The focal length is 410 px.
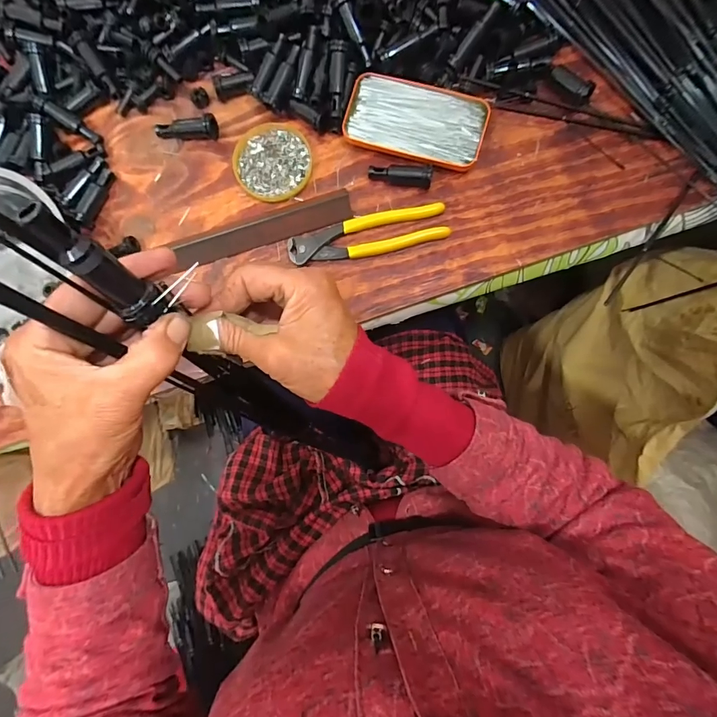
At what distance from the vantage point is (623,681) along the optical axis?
168mm

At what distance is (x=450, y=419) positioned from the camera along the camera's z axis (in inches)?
10.68

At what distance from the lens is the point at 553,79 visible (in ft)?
1.422

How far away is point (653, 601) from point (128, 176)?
1.925 ft

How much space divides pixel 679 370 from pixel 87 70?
2.581 ft

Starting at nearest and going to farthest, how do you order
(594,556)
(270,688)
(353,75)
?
1. (270,688)
2. (594,556)
3. (353,75)

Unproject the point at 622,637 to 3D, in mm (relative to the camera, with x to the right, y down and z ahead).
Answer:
(119, 125, 183)

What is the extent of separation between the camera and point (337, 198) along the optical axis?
0.424 meters

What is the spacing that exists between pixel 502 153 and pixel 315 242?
0.221 meters

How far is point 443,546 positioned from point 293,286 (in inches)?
8.66

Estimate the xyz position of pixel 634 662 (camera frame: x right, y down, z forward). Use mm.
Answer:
(118, 130, 174)

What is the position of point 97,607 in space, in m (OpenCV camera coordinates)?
(-0.163, 0.155, 0.255)

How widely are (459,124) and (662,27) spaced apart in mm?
214

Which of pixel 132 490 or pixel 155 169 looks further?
pixel 155 169

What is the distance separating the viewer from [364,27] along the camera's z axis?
414 millimetres

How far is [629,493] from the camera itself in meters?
0.289

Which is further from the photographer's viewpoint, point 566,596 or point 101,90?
point 101,90

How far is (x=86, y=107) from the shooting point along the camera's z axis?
458mm

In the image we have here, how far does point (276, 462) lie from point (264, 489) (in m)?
0.036

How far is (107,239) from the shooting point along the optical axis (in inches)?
17.80

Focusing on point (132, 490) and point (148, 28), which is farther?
point (148, 28)

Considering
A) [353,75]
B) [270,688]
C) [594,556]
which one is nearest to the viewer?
[270,688]

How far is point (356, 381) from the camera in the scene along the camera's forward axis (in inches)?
9.64
